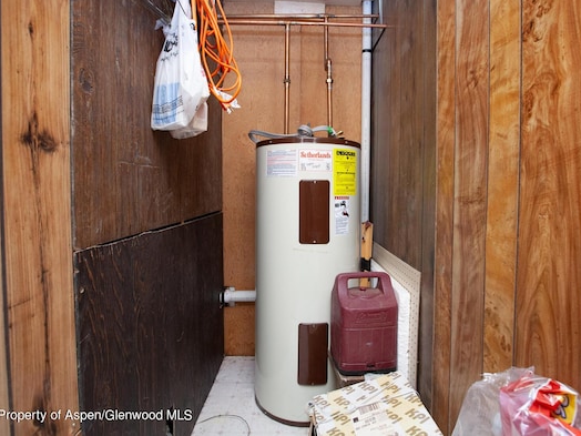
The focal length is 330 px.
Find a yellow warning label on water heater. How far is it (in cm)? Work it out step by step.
Pixel: (344, 172)
Endpoints: (343, 149), (345, 195)
Size in pixels = √((345 - 343)² + (195 - 149)²) = 46 px
True size ≈ 19.4 cm
Distance from the camera = focal length × true size / size in pixels = 330 × 19.4 / 46 = 139.2 cm
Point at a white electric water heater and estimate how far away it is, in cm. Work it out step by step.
Pixel: (301, 265)
Endpoints: (285, 423), (314, 137)
Size in pixels = √((314 - 285)² + (423 - 137)²) = 287 px
True size ≈ 118.8 cm
Distance from the camera = focal length × true size / size in pixels = 330 × 118.8 / 287 = 136.6 cm
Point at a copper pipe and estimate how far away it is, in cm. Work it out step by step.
Pixel: (298, 22)
Endpoints: (223, 22), (385, 27)
Size in pixels = √((385 - 223)² + (27 - 22)²) = 162 px
True size ≈ 81.6 cm
Distance from the camera = focal length × true size / size in pixels = 330 × 81.6 / 162 = 166.2 cm
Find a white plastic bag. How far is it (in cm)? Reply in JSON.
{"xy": [180, 77], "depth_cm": 101.1}
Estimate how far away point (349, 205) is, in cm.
138.6
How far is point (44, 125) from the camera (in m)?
0.742
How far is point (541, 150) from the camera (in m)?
0.725
